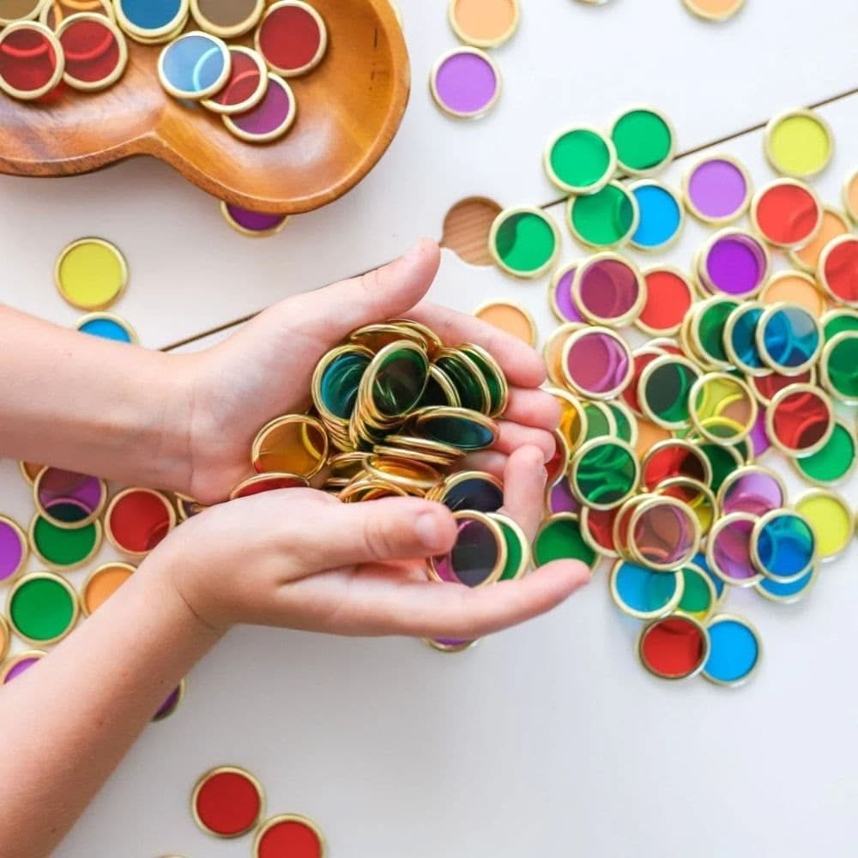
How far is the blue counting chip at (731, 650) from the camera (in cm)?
48.4
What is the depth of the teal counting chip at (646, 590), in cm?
48.0
